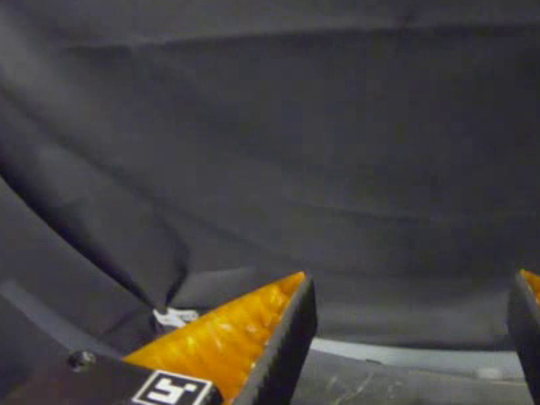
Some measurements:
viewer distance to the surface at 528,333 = 0.109 metres
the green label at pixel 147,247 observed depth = No green label in this image
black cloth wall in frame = Yes
